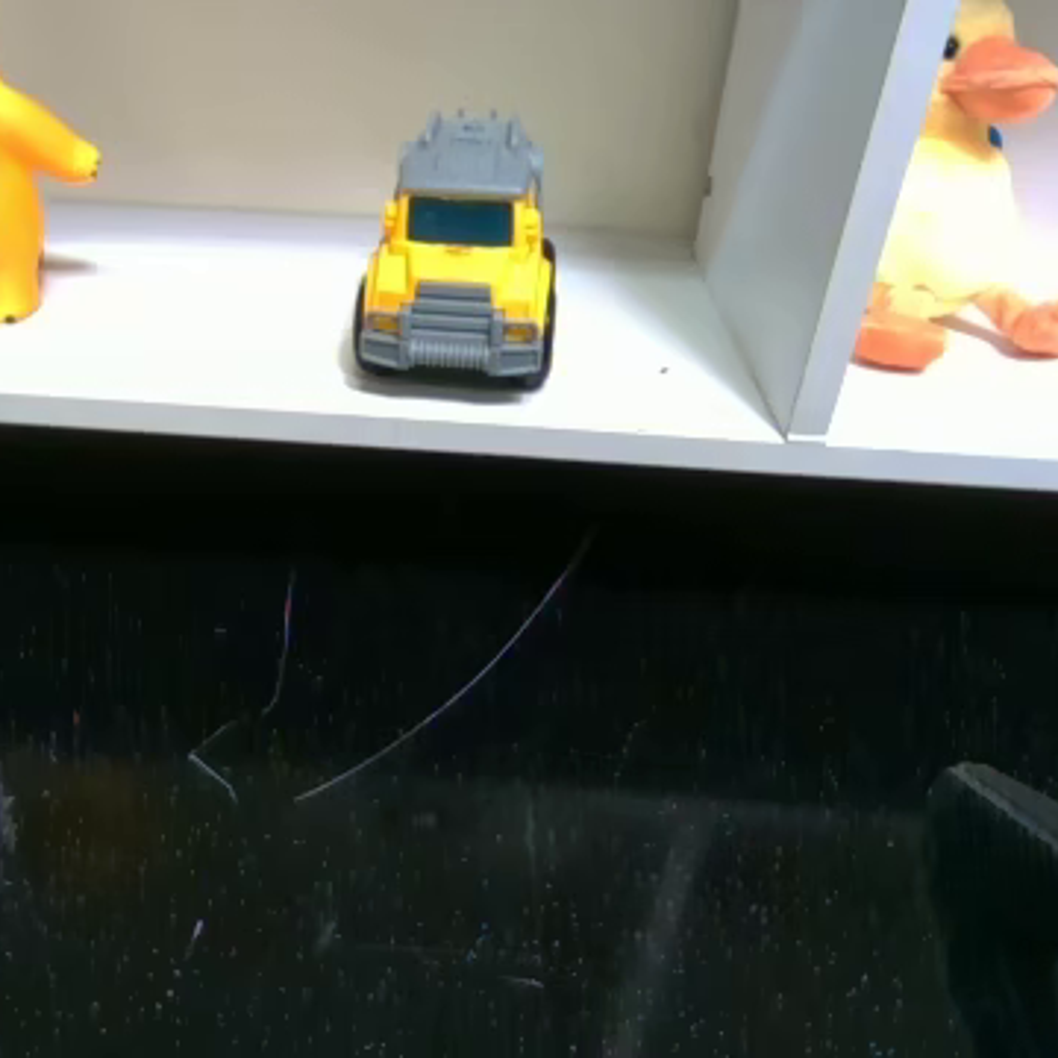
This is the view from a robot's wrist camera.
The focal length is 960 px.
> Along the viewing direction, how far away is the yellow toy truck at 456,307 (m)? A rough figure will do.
0.28 m
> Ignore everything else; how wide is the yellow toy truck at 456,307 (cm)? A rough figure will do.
5 cm
